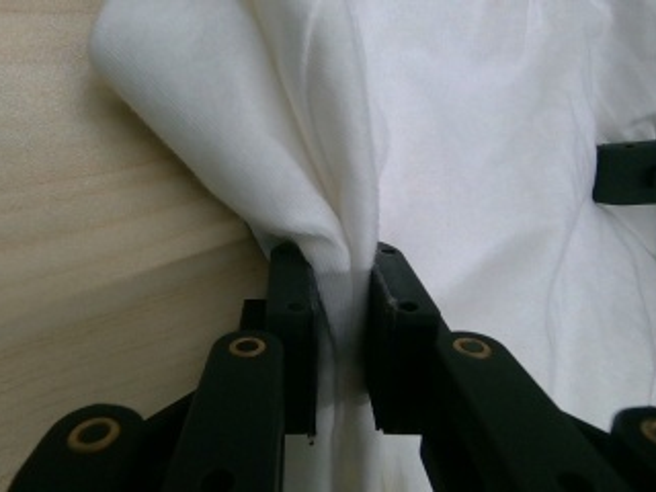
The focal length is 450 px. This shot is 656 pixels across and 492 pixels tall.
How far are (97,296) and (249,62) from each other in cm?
5.4

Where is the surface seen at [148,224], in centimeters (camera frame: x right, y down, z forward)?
(-3.9, -0.5, 9.3)

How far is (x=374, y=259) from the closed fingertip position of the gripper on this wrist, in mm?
29

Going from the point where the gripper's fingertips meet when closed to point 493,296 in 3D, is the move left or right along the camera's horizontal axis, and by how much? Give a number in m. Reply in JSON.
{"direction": "right", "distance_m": 0.043}

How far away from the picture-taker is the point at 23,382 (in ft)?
0.250

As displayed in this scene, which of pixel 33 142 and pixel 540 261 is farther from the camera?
pixel 540 261

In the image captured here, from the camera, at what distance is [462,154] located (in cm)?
12.0

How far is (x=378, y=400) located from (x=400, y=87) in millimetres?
71

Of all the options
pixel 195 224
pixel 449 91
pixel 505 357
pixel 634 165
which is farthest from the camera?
pixel 634 165

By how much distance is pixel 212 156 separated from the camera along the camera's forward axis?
0.074 m

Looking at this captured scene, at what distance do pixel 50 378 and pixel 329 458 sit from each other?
54 millimetres

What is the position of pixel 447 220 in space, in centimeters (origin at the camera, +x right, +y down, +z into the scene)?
(3.0, -0.6, 11.3)

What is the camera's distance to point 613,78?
0.184 metres

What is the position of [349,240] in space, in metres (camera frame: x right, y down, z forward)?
(0.004, -0.001, 0.082)

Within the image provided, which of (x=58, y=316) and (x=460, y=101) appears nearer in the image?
(x=58, y=316)

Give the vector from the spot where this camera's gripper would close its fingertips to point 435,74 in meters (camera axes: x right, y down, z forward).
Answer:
(0.026, -0.050, 0.003)

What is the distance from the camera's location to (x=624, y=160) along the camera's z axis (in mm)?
173

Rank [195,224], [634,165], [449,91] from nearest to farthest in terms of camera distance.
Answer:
[195,224]
[449,91]
[634,165]

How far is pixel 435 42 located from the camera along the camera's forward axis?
117mm

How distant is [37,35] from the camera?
0.085 m

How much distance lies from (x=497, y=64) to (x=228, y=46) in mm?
96

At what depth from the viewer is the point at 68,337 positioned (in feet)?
0.267

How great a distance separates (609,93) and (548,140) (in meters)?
0.059

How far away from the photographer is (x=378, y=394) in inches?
3.10

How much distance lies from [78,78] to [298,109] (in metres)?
0.049

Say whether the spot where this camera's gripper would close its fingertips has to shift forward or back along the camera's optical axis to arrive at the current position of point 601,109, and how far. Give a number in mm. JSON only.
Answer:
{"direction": "forward", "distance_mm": 67}
